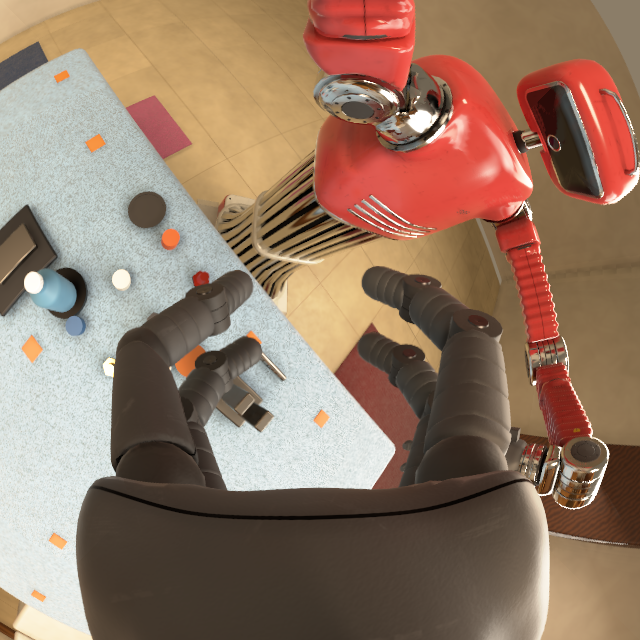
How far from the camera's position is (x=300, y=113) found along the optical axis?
61.85 inches

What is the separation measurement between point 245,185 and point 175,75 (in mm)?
928

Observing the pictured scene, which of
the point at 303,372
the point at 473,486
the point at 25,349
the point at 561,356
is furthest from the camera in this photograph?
the point at 303,372

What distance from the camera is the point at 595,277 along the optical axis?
92.40 inches

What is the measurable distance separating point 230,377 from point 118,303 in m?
0.434

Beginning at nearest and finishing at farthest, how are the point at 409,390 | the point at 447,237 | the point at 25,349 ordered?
the point at 409,390
the point at 25,349
the point at 447,237

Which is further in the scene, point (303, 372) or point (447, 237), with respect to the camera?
point (447, 237)

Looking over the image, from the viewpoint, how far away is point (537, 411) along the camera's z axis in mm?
1954

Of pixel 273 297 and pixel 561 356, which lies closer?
pixel 561 356

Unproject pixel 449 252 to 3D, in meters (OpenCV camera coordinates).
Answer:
(1.335, -0.696, 2.596)

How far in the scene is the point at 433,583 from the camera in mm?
19

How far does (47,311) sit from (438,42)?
12.850 feet

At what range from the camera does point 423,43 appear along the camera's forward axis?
1.906 meters

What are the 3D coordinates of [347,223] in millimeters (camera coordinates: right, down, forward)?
(53, -187, 516)

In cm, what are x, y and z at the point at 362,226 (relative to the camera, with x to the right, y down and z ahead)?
(8.3, -18.3, 51.9)

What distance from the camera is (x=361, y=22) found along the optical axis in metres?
0.120

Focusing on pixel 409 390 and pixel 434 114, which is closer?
pixel 409 390

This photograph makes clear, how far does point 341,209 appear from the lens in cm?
46.9

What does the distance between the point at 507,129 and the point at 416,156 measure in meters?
0.152

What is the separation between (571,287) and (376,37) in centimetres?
408.4

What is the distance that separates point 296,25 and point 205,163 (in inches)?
80.69

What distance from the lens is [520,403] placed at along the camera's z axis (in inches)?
84.63

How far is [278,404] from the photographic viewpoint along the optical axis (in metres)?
0.598
